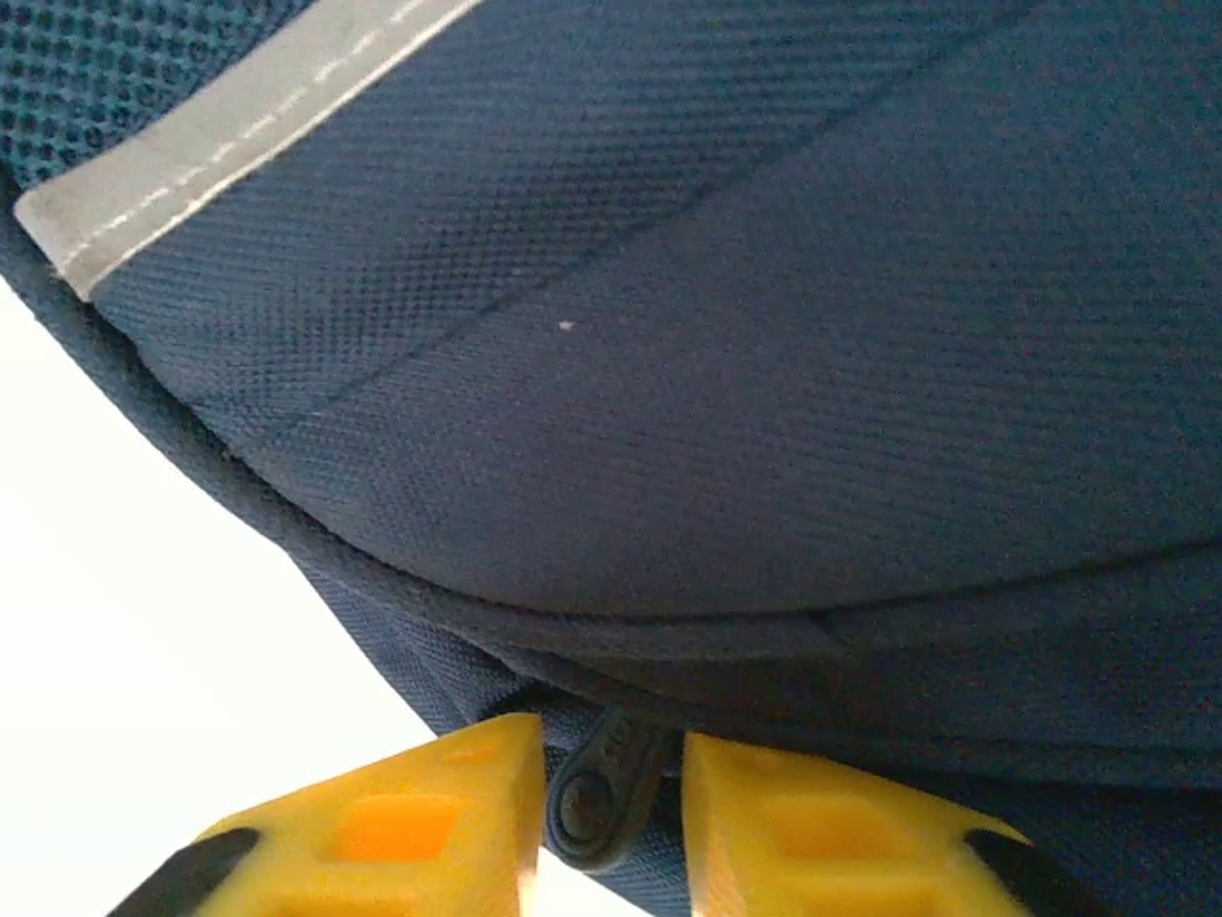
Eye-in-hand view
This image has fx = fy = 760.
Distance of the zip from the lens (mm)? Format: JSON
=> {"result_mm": 83}
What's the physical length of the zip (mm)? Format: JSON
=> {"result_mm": 17}
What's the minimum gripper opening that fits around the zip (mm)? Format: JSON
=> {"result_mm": 11}
